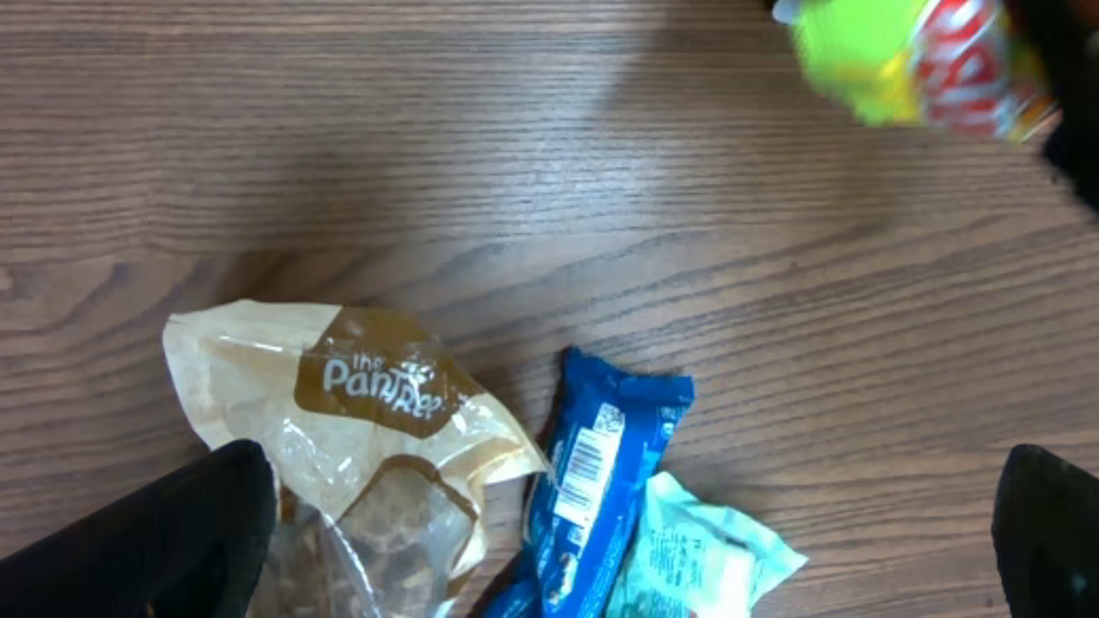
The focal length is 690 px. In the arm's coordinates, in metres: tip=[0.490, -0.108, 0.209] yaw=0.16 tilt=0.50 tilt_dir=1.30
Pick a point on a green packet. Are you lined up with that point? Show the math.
Green packet: pixel (710, 561)
Where the gripper would land: (513, 311)
Error right in the image ≈ 0.078 m
Error up in the image ≈ -0.100 m
Image right, in the arm's axes = (cos(yaw), sin(yaw)) = (cos(0.16), sin(0.16)) = (0.987, 0.159)
Image up, in the arm's axes = (-sin(yaw), cos(yaw)) = (-0.159, 0.987)
Move = error right × image right + error up × image up = 0.078 × (0.987, 0.159) + (-0.100) × (-0.159, 0.987) = (0.093, -0.086) m
New position = tip + move = (0.490, -0.108) + (0.093, -0.086) = (0.583, -0.194) m
Length of the move = √(0.093² + (-0.086)²) = 0.127 m
Lined up (within 0.02 m)? 0.127 ≥ 0.02, so no
